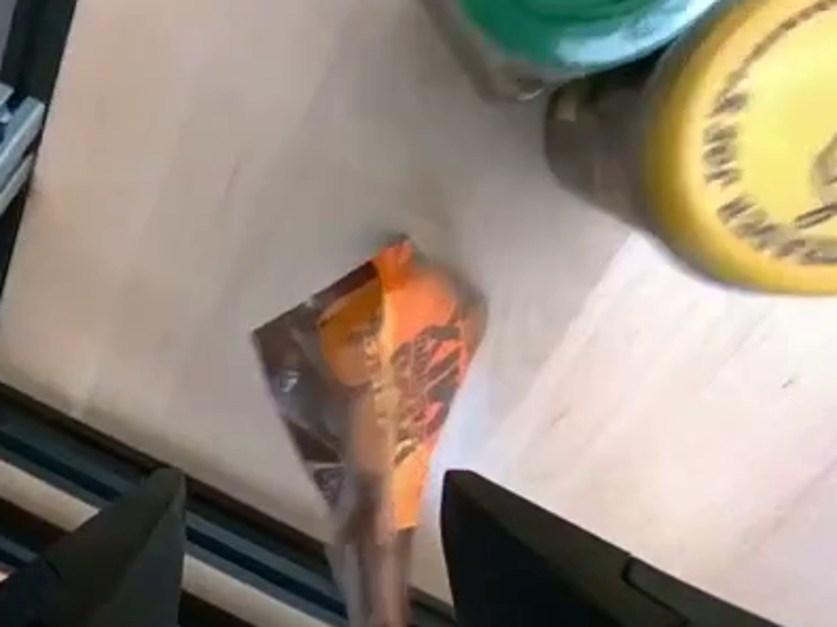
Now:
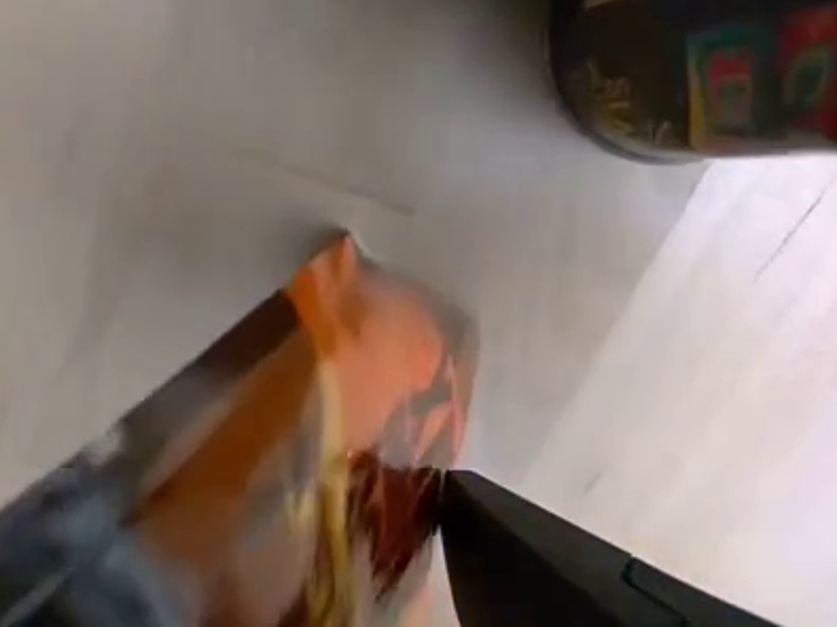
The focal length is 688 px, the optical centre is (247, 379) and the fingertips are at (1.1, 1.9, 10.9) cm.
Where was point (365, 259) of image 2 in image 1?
[417, 252]
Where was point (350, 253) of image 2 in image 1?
[408, 247]
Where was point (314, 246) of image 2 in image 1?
[389, 242]
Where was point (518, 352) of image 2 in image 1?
[516, 326]
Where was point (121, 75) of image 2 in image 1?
[277, 126]
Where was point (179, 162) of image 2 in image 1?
[304, 182]
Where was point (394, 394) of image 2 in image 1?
[423, 322]
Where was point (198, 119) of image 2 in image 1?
[320, 157]
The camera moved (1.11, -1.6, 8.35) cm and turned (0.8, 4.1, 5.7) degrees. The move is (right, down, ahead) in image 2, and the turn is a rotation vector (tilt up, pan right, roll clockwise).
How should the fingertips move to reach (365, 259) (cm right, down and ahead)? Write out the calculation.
Same point in image 1: (417, 252)
Lens distortion: small, but the shift is too small to rely on once the turn is undone
Depth ≈ 14.0 cm
Right of the camera = (x - centre x) × depth / focal length = (365 - 247) × 14.0 / 688 = 2.4 cm
Down from the camera = (y - centre y) × depth / focal length = (259 - 379) × 14.0 / 688 = -2.4 cm
From the fingertips = (right, down, depth) - fingertips = (2.4, -2.4, 14.0) - (1.1, 1.9, 10.9) = (1.3, -4.3, 3.1) cm
Would the fingertips close on that exact spot? no
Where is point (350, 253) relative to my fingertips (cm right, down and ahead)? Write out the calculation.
Same point in image 1: (408, 247)
Lens distortion: small
Without the rotation = (408, 247) rotated by (-0.8, -4.1, -5.7) degrees = (343, 246)
Disparity in x = 343 - 350 = -7 px, too small to triangulate
Depth ≈ 13.7 cm
Right of the camera = (x - centre x) × depth / focal length = (350 - 247) × 13.7 / 688 = 2.1 cm
Down from the camera = (y - centre y) × depth / focal length = (253 - 379) × 13.7 / 688 = -2.5 cm
From the fingertips = (right, down, depth) - fingertips = (2.1, -2.5, 13.7) - (1.1, 1.9, 10.9) = (1.0, -4.4, 2.8) cm
Would the fingertips close on that exact spot? no
